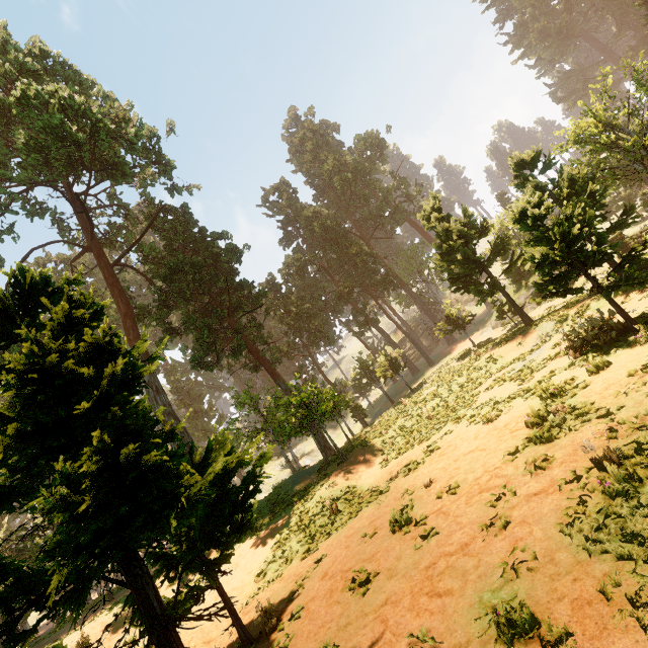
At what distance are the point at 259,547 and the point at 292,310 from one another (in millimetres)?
31145

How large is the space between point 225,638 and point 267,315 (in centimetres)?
2558

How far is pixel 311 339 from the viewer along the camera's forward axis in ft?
133

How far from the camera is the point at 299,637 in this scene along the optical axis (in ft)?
24.3

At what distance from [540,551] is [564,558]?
17.9 inches

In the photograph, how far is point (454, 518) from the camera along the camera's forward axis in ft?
25.6

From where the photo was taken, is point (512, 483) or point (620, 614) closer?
point (620, 614)

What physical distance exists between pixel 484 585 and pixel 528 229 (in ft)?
38.9

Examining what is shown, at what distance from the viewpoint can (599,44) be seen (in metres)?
62.9

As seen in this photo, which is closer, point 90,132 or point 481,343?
point 90,132

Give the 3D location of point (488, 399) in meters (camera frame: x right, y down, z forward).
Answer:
(7.49, 3.43, 14.74)

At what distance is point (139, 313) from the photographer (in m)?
30.5

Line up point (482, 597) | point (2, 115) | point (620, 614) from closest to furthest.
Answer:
point (620, 614) → point (482, 597) → point (2, 115)

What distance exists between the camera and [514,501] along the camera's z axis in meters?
6.94

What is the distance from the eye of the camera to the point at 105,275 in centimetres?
2755

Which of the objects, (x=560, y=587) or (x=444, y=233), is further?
(x=444, y=233)

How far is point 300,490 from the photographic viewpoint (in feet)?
61.6

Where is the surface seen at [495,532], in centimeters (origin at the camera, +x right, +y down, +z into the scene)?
(342, 415, 646)

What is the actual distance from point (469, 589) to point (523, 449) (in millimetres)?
4495

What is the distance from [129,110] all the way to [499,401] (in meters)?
33.1

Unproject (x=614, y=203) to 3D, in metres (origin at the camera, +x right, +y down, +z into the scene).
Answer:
(38.36, -16.00, 42.84)

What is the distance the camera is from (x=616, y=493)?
17.3 feet

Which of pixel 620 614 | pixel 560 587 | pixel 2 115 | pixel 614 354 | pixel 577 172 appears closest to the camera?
pixel 620 614
